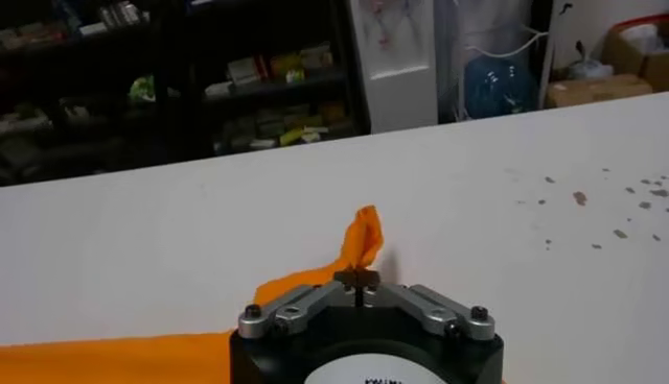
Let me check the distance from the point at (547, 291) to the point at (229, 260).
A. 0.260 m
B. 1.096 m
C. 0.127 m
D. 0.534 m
A
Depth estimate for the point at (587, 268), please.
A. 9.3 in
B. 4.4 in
A
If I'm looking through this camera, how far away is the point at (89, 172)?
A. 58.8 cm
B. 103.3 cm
B
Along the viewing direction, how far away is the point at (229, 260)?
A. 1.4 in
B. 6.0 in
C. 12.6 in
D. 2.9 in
C
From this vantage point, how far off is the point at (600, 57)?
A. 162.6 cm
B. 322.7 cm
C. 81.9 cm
A
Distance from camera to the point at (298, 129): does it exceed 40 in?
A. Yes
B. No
A
